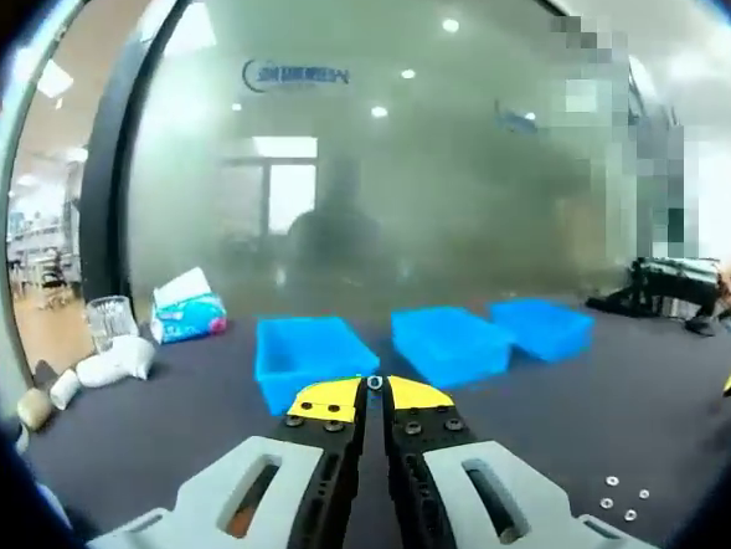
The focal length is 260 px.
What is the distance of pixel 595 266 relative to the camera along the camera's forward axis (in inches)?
28.48

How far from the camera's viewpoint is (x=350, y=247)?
1.710ft

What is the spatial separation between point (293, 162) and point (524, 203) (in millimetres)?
585

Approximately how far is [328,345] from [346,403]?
0.259 metres

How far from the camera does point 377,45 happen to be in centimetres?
45.4

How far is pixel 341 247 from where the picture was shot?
51.8 centimetres

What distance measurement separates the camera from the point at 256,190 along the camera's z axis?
1.520 feet

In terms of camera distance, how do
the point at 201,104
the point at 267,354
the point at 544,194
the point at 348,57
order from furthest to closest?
1. the point at 544,194
2. the point at 348,57
3. the point at 201,104
4. the point at 267,354

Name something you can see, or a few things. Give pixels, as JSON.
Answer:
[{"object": "frosted glass wall", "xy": [384, 164]}, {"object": "clear cup", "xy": [111, 316]}]

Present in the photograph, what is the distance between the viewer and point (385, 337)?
44.4 cm

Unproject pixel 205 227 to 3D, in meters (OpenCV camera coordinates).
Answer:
(-0.321, -0.090, 0.451)

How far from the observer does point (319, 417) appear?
0.074 metres

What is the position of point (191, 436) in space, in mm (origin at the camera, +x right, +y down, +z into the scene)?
(-161, 149, 168)

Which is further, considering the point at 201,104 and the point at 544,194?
the point at 544,194

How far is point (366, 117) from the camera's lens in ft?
1.586

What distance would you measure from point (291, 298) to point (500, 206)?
53.8cm

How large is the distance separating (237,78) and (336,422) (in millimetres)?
636

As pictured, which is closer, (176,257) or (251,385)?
(251,385)
